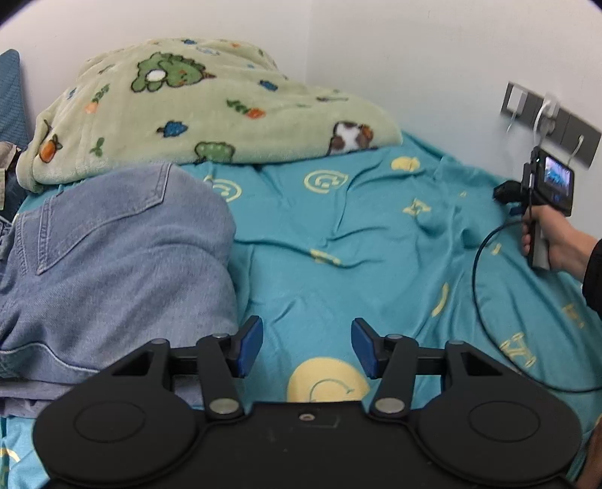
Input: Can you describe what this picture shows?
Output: A black gripper with blue-tipped fingers faces a bed with a teal sheet, a folded denim garment and a pale green patterned blanket, while a hand at the right holds a small device with a screen.
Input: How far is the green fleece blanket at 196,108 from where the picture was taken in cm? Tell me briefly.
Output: Maybe 45.4 centimeters.
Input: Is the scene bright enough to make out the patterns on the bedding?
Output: Yes, the scene is evenly lit and the patterns on the bedding are easy to see.
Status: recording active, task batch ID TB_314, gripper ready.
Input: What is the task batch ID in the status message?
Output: The task batch ID is TB_314.
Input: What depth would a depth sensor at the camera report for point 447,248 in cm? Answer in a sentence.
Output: The camera is 32.2 centimeters from point 447,248.
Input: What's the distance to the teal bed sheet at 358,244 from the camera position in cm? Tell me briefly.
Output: Approximately 34.0 centimeters.
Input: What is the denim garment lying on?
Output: The denim garment is lying on the bed, on top of the teal sheet.
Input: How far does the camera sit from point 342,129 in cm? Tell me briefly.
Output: 50.3 centimeters or so.
